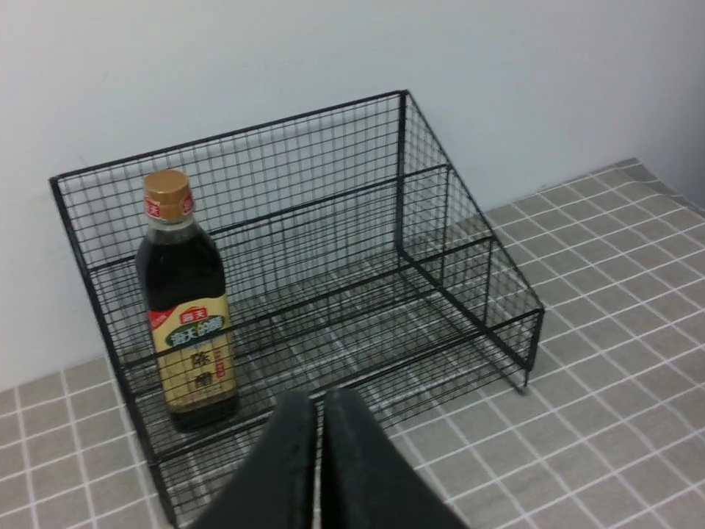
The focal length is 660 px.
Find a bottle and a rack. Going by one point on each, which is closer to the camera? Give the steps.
Bottle: at (178, 261), depth ≈ 50.4 cm
Rack: at (387, 307), depth ≈ 73.1 cm
Depths: 50.4 < 73.1
Closer: bottle
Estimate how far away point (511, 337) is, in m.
0.649
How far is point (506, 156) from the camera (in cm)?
82.9
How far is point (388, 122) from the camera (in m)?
0.708
